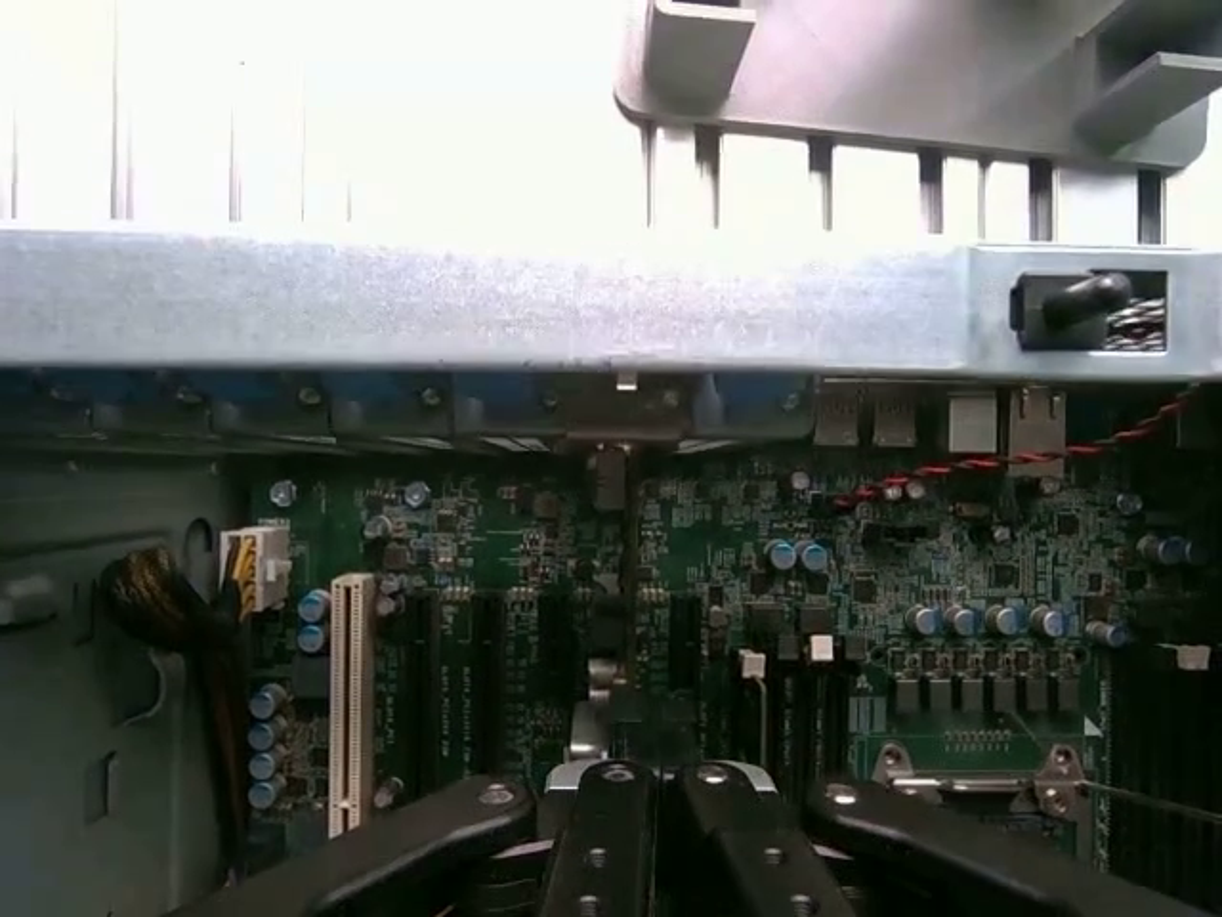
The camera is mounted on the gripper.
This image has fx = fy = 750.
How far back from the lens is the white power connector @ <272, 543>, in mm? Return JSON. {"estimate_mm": 218}
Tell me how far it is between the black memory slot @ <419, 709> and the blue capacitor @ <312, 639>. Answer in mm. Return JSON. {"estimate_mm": 39}
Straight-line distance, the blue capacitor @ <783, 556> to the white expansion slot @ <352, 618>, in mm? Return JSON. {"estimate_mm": 131}
